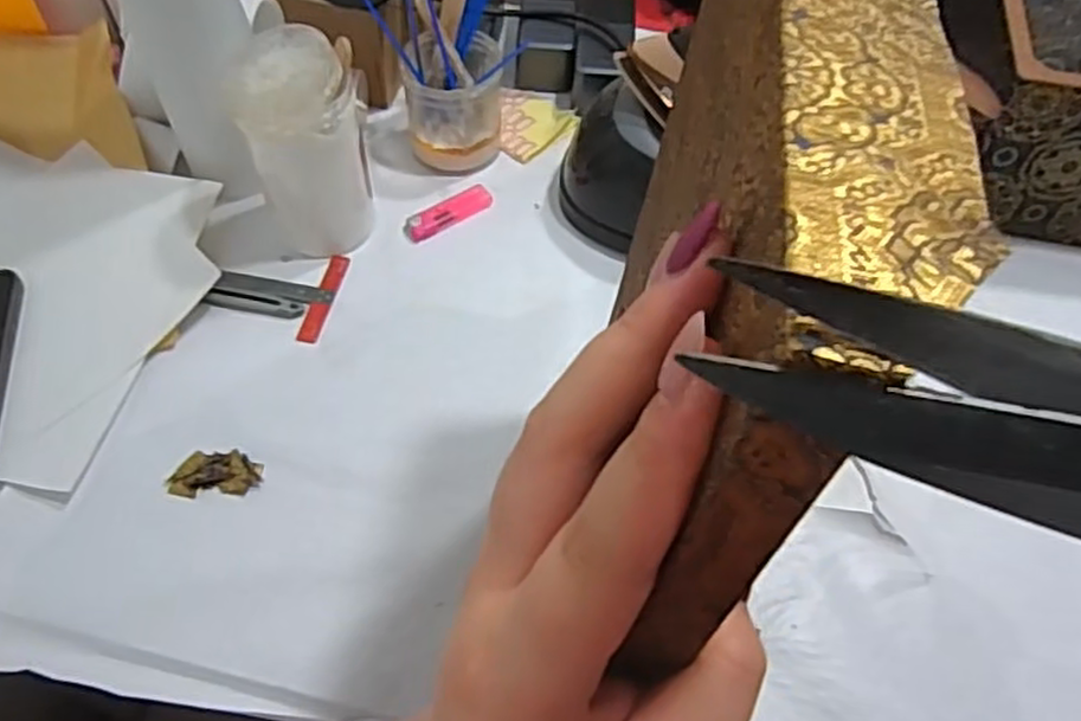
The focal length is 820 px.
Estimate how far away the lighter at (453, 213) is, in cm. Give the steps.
Endpoints: (405, 235), (490, 192)
Actual size ≈ 7.9 cm
Size in pixels = sqrt((490 - 405)^2 + (235 - 192)^2) = 95 px
Distance from the camera = focal length * actual size / size in pixels = 820 * 7.9 / 95 = 68.2 cm
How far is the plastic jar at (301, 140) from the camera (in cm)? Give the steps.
Endpoints: (267, 29), (350, 251)
Actual size ≈ 17.6 cm
Size in pixels = sqrt((350 - 267)^2 + (251 - 29)^2) = 237 px
Distance from the camera = focal length * actual size / size in pixels = 820 * 17.6 / 237 = 60.9 cm
